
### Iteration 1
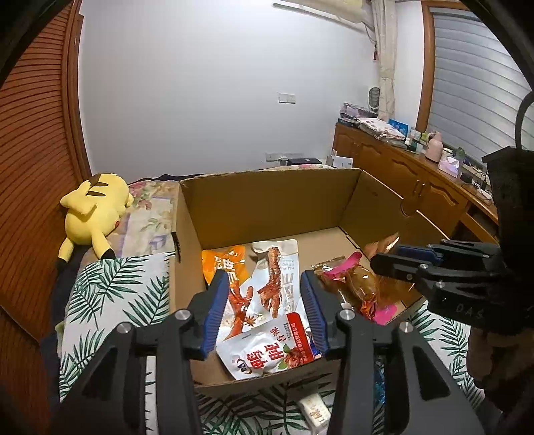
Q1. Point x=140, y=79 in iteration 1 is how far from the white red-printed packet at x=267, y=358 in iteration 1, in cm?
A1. 194.2 cm

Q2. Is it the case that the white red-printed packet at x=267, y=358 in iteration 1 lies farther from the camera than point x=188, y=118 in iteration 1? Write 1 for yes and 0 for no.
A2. 0


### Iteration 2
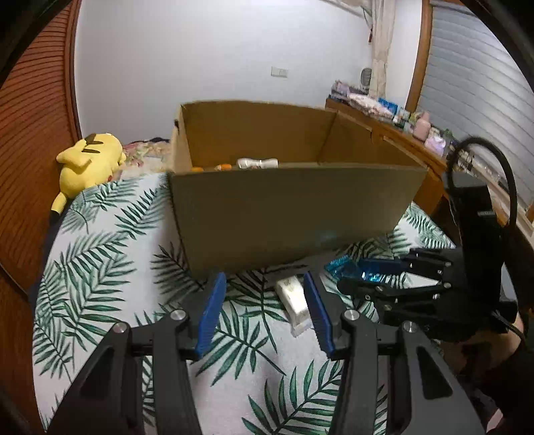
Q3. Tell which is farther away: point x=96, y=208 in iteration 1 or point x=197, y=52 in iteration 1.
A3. point x=197, y=52 in iteration 1

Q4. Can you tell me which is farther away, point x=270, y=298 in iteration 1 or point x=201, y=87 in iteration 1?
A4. point x=201, y=87 in iteration 1

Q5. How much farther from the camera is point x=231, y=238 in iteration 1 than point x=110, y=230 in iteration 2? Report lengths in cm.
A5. 10.4 cm

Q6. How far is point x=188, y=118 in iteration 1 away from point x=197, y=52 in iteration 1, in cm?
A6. 60.3 cm

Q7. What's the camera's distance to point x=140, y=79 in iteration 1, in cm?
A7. 115.2 cm

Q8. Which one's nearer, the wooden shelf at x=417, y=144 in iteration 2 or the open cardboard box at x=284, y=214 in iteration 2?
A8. the open cardboard box

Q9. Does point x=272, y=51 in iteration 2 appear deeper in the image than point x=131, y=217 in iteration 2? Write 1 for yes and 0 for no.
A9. 1

